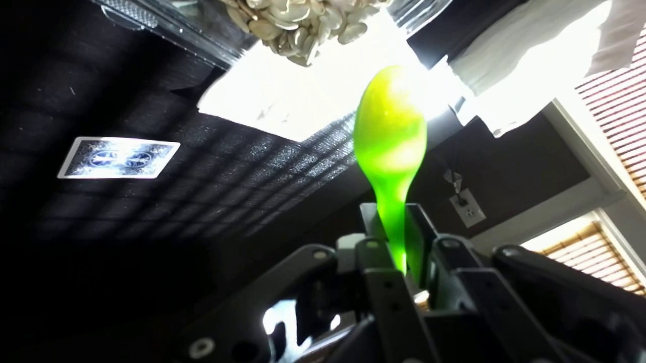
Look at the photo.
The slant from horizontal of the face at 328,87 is 8 degrees.
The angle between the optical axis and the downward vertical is 71 degrees.
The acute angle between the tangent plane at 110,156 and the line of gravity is 89 degrees.
